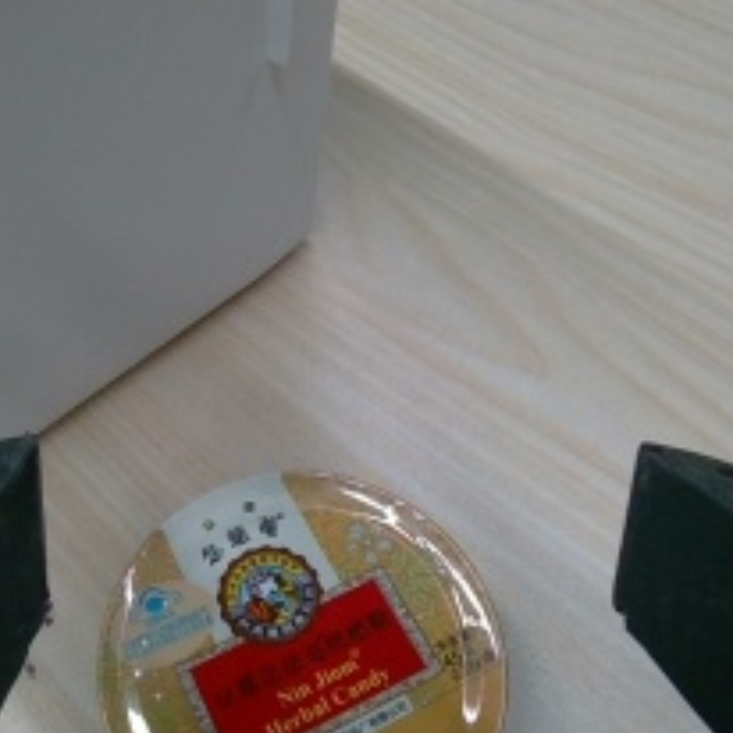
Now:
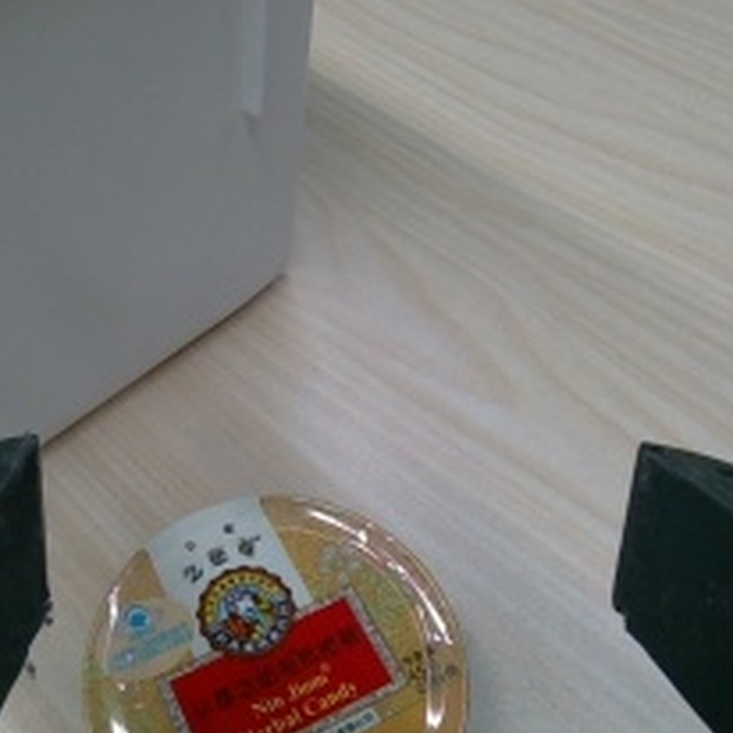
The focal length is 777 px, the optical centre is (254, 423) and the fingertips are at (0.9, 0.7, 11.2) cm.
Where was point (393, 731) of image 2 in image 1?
[427, 720]
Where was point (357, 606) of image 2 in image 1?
[387, 588]
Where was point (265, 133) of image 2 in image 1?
[288, 88]
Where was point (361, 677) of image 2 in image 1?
[393, 664]
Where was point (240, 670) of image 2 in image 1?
[263, 657]
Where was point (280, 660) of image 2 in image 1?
[306, 646]
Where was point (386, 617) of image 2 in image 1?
[417, 599]
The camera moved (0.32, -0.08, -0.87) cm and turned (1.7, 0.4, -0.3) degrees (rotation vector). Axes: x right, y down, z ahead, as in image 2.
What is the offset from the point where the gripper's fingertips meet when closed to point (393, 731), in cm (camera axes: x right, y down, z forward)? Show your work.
Match in image 1: (427, 720)
Lens distortion: small
Without the rotation = (427, 720) rotated by (-1.7, -0.4, 0.3) degrees = (422, 747)
Parallax in x = 422 - 393 = 29 px
Pixels from centre = 422 - 254 = 168 px
Depth = (focal length × move right - pixels from centre × move ahead) / parallax = (777 × 0.32 - 168 × (-0.87)) / 29 = (248.64 - (-146.16)) / 29 = 394.8 / 29 = 13.6 cm
Right of the camera = (x - centre x) × depth / focal length = (393 - 254) × 13.6 / 777 = 2.4 cm
Down from the camera = (y - centre y) × depth / focal length = (731 - 423) × 13.6 / 777 = 5.4 cm
From the fingertips = (right, down, depth) - fingertips = (2.4, 5.4, 13.6) - (0.9, 0.7, 11.2) = (1.5, 4.7, 2.4) cm
Between the fingers? no
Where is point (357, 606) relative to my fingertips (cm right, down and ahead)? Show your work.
Match in image 1: (387, 588)
Lens distortion: small
Without the rotation = (387, 588) rotated by (-1.7, -0.4, 0.3) degrees = (381, 613)
Parallax in x = 381 - 357 = 24 px
Pixels from centre = 381 - 254 = 127 px
Depth = (focal length × move right - pixels from centre × move ahead) / parallax = (777 × 0.32 - 127 × (-0.87)) / 24 = (248.64 - (-110.49)) / 24 = 359.13 / 24 = 15.0 cm
Right of the camera = (x - centre x) × depth / focal length = (357 - 254) × 15.0 / 777 = 2.0 cm
Down from the camera = (y - centre y) × depth / focal length = (606 - 423) × 15.0 / 777 = 3.5 cm
From the fingertips = (right, down, depth) - fingertips = (2.0, 3.5, 15.0) - (0.9, 0.7, 11.2) = (1.1, 2.8, 3.8) cm
Between the fingers? no
